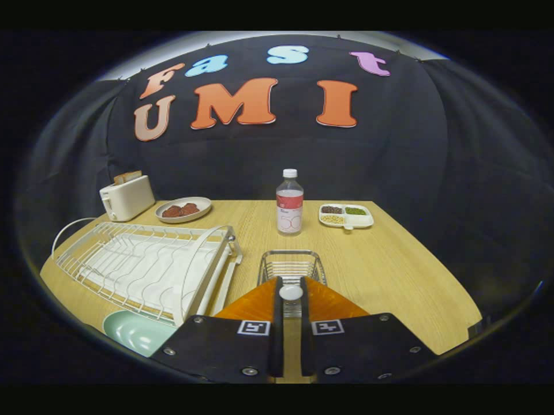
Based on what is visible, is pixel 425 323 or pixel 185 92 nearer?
pixel 425 323

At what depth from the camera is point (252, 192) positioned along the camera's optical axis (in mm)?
803

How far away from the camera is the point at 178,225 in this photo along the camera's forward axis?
49.9 centimetres

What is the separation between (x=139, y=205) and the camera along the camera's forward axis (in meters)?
0.575

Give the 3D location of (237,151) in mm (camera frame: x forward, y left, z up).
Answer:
(732, 163, 261)

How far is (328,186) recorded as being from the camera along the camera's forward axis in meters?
0.761

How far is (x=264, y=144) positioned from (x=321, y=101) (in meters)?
0.305

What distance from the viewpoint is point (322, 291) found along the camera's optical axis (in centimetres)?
11.1

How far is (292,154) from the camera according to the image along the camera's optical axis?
719mm

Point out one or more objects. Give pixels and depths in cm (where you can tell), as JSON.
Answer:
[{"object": "white divided dish", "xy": [346, 215], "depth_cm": 48.9}, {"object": "white toaster", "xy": [126, 196], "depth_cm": 50.1}, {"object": "clear water bottle", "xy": [289, 201]}]

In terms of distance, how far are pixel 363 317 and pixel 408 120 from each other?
88.7 cm

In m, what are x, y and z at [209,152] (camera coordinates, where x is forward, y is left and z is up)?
(0.740, 0.290, 0.270)

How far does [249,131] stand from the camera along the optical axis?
69.3 centimetres

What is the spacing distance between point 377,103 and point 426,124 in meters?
0.265

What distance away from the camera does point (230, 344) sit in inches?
2.12

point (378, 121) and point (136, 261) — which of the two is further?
point (378, 121)

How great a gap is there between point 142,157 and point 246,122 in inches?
22.95
